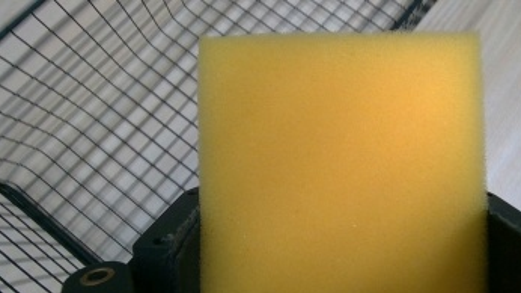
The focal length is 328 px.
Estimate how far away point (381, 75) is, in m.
0.076
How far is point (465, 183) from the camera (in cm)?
7.7
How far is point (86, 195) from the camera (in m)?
0.215
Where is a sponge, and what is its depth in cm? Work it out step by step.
Pixel: (340, 198)
Edge pixels: (200, 199), (485, 197)
Span in the image = √((485 − 200)² + (199 − 197)²) = 285 px
Actual span ≈ 6.8 cm
Distance = focal length × actual span / span in the image = 328 × 6.8 / 285 = 7.8 cm
